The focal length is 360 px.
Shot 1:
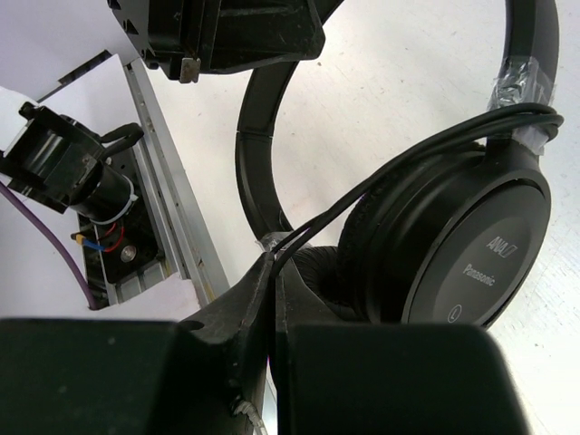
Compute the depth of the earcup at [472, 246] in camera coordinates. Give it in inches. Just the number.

5.1

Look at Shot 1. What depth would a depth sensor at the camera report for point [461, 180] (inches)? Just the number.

4.8

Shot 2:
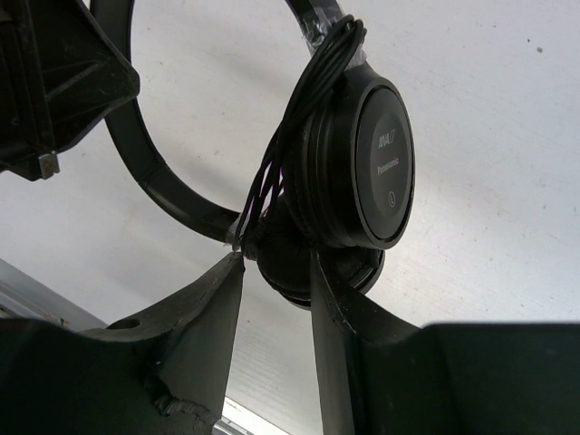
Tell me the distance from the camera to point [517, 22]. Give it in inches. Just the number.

15.7

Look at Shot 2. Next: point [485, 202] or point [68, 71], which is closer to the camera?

point [68, 71]

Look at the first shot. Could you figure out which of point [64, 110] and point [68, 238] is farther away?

point [64, 110]

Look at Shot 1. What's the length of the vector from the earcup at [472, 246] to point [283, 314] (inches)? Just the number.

3.3

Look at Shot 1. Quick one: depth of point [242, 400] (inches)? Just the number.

2.4

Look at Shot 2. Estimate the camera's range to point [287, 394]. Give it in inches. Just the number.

13.1

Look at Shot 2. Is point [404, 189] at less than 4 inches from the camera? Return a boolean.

False

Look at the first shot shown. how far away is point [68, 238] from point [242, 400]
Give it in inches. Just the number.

18.5

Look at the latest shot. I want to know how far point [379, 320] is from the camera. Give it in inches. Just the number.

3.2

